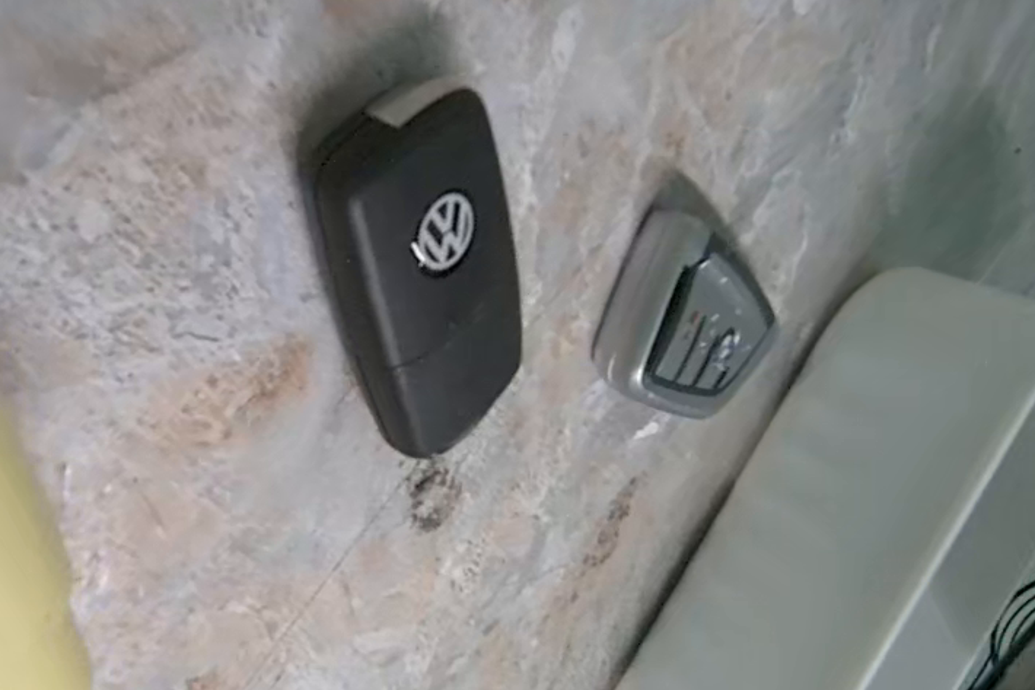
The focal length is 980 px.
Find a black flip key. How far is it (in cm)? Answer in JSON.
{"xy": [403, 172], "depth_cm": 14.7}
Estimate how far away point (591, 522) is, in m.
0.27
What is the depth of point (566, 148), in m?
0.20
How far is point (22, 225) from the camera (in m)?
0.13
